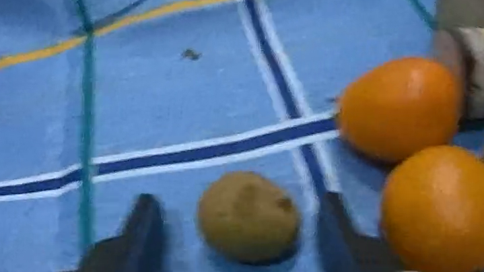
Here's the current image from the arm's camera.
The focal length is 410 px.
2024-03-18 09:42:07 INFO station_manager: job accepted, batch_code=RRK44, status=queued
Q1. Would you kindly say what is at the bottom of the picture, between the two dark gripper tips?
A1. It is a round, brownish object that looks like a kiwi or a potato.

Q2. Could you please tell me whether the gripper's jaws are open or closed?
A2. Open

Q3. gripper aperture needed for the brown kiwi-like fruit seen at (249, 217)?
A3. 2.9 centimetres

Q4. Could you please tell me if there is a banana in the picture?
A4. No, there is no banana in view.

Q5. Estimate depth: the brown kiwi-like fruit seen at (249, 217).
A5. Around 10.5 centimetres.

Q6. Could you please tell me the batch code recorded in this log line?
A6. RRK44

